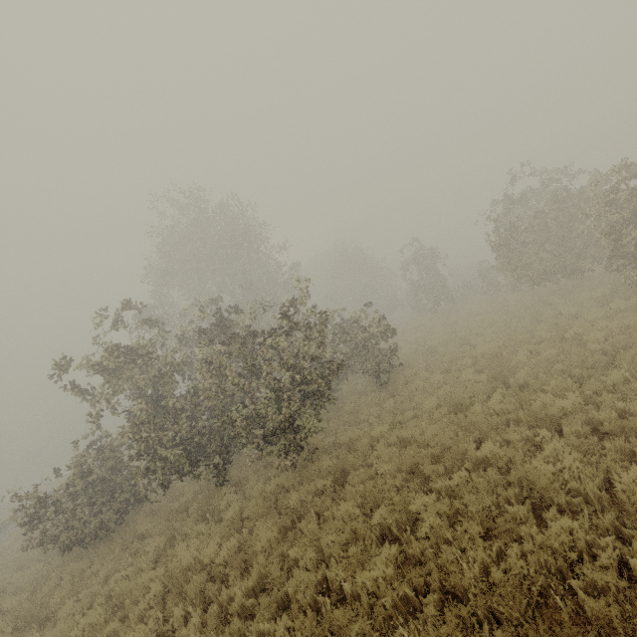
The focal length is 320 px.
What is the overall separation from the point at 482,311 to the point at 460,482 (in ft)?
60.3

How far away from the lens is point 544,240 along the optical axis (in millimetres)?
17625

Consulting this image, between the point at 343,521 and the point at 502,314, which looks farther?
the point at 502,314

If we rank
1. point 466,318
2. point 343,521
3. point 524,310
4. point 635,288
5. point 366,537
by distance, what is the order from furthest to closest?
1. point 466,318
2. point 524,310
3. point 635,288
4. point 343,521
5. point 366,537

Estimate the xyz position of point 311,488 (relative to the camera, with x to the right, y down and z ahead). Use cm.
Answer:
(-20, 444, 833)

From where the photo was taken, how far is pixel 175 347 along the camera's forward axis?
1296 centimetres

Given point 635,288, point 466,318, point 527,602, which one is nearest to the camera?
point 527,602

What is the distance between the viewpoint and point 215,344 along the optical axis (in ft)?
34.0

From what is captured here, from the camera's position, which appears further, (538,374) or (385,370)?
(385,370)

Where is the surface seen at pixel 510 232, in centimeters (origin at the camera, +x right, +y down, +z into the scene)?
(1088, -489, 1808)

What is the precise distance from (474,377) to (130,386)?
12.1 metres

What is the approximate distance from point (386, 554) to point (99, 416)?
8451mm

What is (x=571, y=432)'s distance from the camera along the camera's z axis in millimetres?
6387

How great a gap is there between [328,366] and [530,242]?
14.0 metres

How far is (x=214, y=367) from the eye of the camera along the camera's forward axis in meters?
10.6

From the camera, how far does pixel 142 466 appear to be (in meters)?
10.6

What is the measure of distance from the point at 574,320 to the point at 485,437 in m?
8.09

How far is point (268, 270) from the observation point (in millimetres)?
27266

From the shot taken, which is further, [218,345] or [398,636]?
[218,345]

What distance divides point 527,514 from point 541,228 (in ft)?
56.6

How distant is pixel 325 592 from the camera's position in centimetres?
563

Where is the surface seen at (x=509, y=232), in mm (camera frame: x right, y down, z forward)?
(10847, -4899, 18125)

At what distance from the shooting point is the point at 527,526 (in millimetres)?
5055
